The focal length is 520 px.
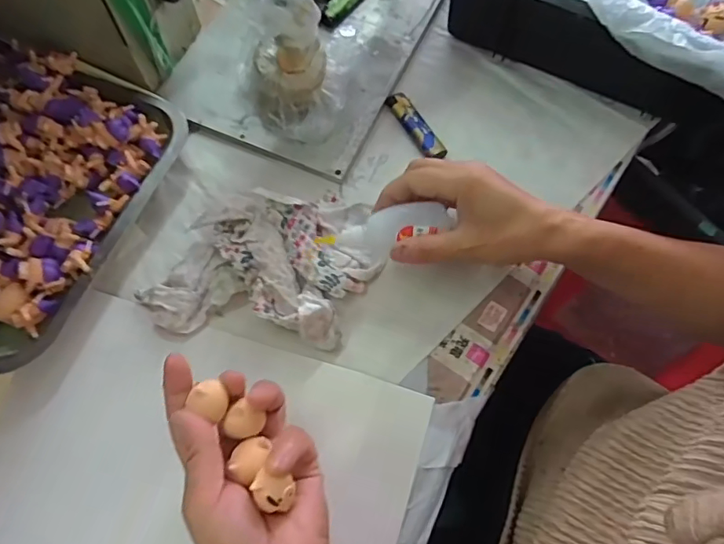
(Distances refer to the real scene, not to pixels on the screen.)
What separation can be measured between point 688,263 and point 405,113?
26.4cm

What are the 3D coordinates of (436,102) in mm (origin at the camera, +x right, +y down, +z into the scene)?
(72, -164, 502)

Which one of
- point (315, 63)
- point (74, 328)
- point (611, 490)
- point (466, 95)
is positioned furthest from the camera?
point (466, 95)

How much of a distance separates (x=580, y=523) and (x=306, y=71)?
40.9 cm

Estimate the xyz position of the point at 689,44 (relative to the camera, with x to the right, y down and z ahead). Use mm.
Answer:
(249, -173, 395)

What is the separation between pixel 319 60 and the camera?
457 mm

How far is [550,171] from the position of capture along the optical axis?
0.47 m

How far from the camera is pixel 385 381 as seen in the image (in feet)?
1.29

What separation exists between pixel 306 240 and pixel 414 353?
12.4cm

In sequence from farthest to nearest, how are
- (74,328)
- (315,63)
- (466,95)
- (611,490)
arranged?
(466,95) → (315,63) → (74,328) → (611,490)

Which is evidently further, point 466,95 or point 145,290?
point 466,95

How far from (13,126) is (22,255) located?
0.11 metres

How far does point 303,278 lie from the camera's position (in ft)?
1.37

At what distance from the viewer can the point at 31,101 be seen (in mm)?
435

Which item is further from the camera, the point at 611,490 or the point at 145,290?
the point at 145,290

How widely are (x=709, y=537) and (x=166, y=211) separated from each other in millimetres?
428

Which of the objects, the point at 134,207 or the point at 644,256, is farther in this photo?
the point at 134,207

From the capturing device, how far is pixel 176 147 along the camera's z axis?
0.44m

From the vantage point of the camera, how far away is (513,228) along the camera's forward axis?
0.36 m

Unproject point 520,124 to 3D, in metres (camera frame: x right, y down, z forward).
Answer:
(0.150, -0.139, 0.492)

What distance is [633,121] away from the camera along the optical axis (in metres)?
0.48

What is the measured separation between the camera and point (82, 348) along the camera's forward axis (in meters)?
0.40

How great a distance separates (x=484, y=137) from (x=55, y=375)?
16.28 inches
